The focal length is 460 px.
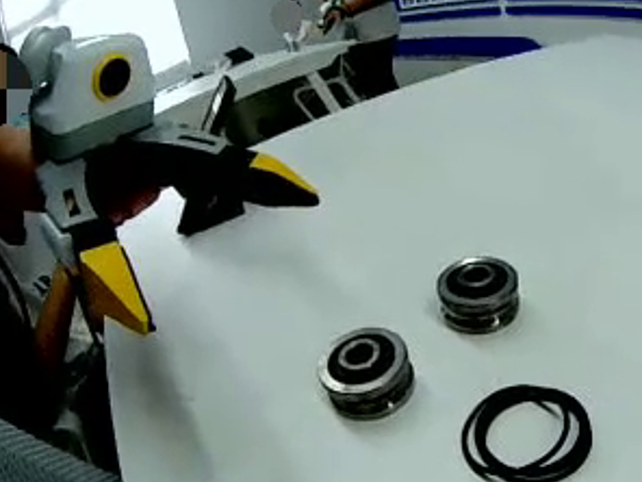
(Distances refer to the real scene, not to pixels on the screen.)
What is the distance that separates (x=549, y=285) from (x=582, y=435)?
0.10 meters

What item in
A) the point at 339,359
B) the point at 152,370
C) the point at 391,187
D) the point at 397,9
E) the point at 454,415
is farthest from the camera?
the point at 397,9

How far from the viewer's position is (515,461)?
0.478 feet

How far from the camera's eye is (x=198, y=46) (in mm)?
4031

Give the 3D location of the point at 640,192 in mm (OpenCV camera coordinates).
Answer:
(229, -41, 275)

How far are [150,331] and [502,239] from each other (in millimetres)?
212

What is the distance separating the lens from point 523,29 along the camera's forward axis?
2430 millimetres

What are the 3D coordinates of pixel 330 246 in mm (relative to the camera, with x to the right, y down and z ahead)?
(7, 4, 334)

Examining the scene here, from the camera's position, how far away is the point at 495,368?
0.19 m

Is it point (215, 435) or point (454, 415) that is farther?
point (215, 435)

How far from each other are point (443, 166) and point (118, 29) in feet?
14.22

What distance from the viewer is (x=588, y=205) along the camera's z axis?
0.28 metres

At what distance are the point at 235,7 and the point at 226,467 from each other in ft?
14.90

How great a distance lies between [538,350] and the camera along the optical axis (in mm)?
188

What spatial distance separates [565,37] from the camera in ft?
7.18

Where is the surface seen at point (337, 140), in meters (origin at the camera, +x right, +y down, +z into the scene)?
(0.017, -0.127, 0.574)

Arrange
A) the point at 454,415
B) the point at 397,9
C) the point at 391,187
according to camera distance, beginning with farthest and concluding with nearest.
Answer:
the point at 397,9, the point at 391,187, the point at 454,415

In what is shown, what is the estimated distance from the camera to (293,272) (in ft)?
1.04

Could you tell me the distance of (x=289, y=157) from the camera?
56.3 centimetres

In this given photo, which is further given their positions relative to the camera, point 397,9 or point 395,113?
point 397,9

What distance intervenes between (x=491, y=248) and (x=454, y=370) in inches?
4.05

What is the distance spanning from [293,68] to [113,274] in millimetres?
2018
